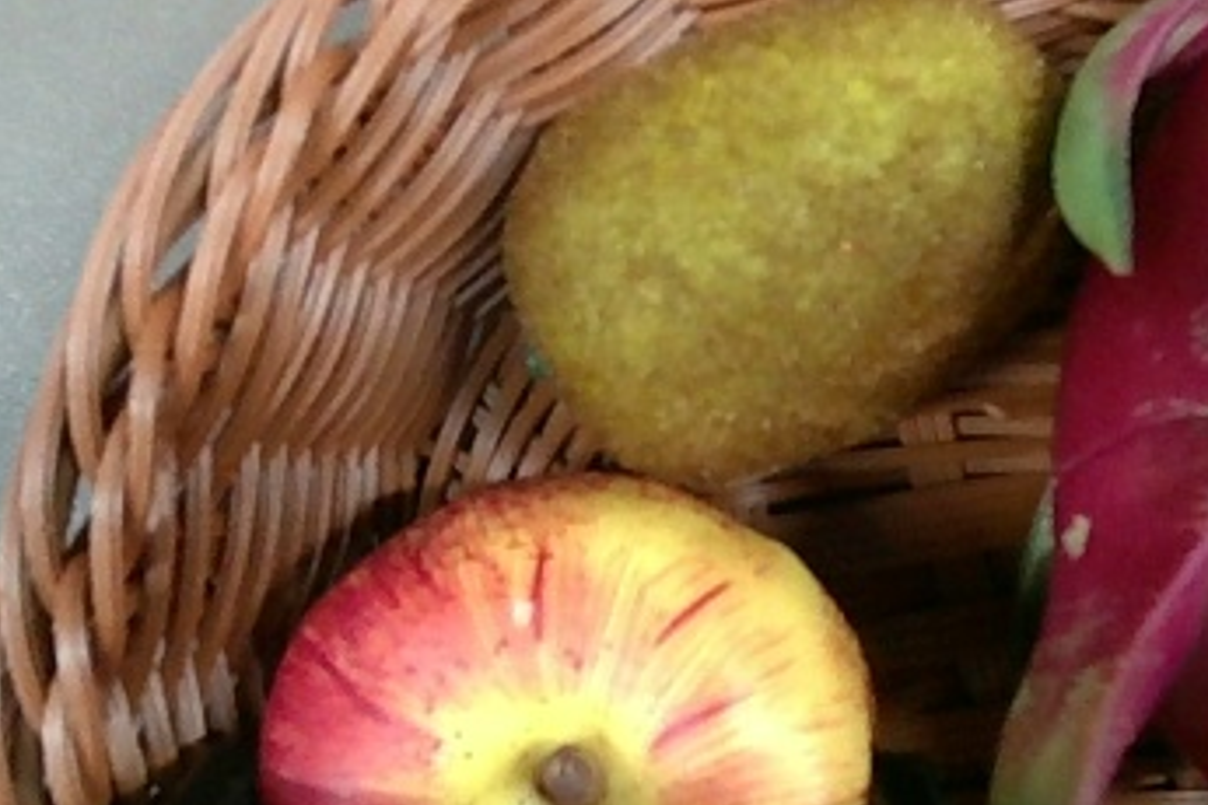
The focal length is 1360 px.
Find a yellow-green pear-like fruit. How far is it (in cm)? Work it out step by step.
Position in the image: (775, 225)
Endpoints: (524, 336), (1053, 133)
Size in the image = √((1053 − 524)² + (336 − 133)²) = 567 px
Real size ≈ 6.2 cm
Distance from the camera = focal length × real size / size in the image = 1360 × 6.2 / 567 = 14.9 cm
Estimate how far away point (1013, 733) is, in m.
0.132
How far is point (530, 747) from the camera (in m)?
0.135
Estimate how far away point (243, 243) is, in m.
0.135
